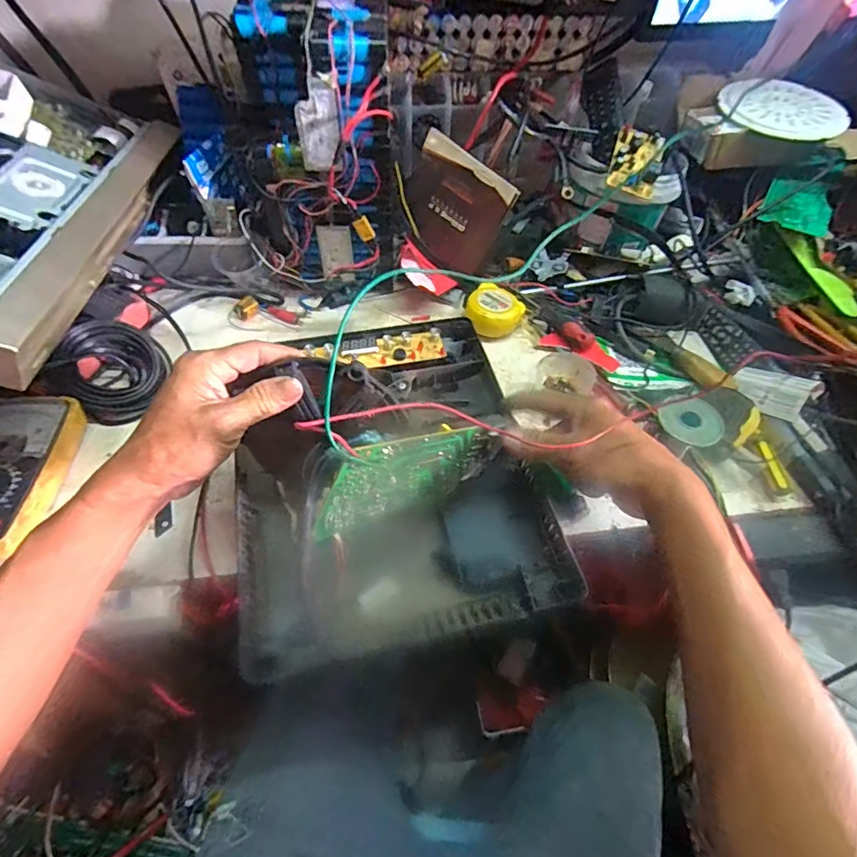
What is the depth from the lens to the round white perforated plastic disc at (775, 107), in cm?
59.9
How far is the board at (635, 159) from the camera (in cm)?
58.7
